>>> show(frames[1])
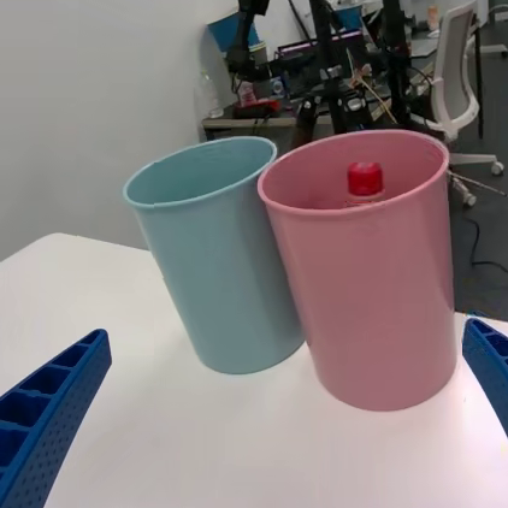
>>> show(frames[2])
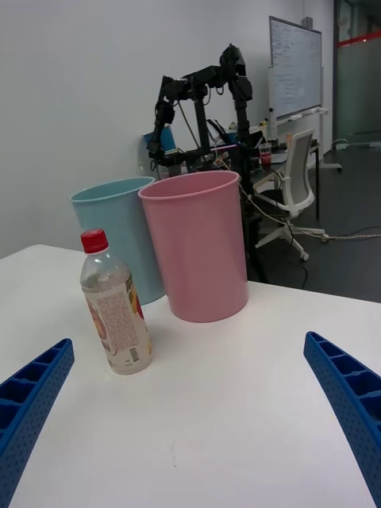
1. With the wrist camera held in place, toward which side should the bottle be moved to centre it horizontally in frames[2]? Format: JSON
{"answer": "right"}
